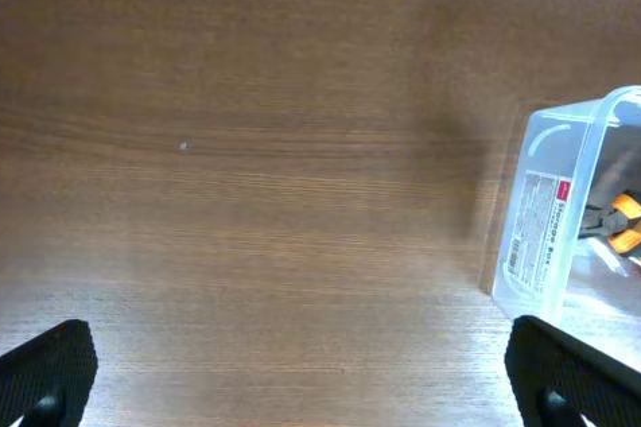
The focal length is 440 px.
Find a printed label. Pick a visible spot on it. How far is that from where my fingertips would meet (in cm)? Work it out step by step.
Where the fingertips would meet: at (301, 342), depth ≈ 9.5 cm
Printed label: at (543, 197), depth ≈ 29.5 cm
Ahead = object depth − fingertip depth = 29.5 − 9.5 = 20.0 cm
Right of the fingertips ≈ 16.2 cm
Down from the fingertips ≈ -2.7 cm
Straight-line distance = √(ahead² + right² + down²) = √(20.0² + 16.2² + (-2.7)²) = 25.9 cm
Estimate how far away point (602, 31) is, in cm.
34.0
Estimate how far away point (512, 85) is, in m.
0.34
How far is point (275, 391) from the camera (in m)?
0.37
